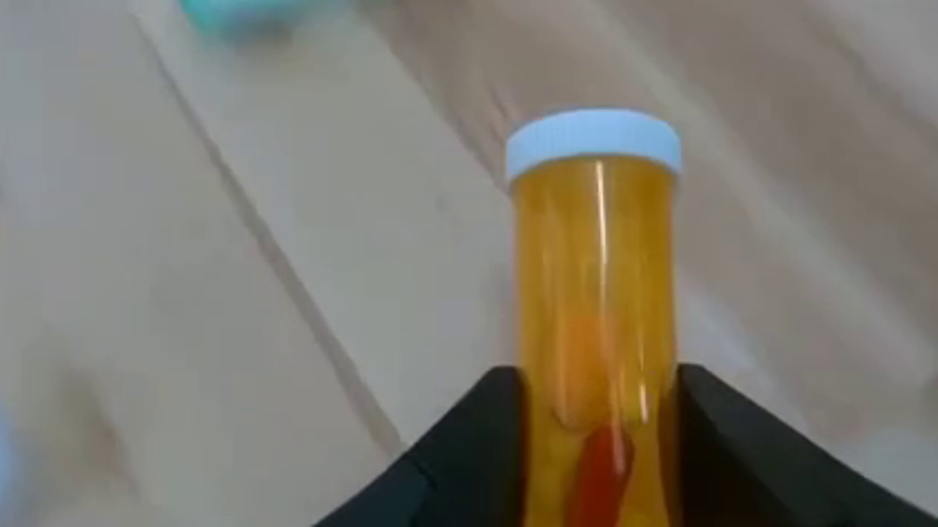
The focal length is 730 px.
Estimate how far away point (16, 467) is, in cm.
13.3
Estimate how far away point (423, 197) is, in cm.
14.6
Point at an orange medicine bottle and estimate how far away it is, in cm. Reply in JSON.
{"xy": [599, 353], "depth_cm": 9.2}
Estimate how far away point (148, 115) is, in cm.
15.8
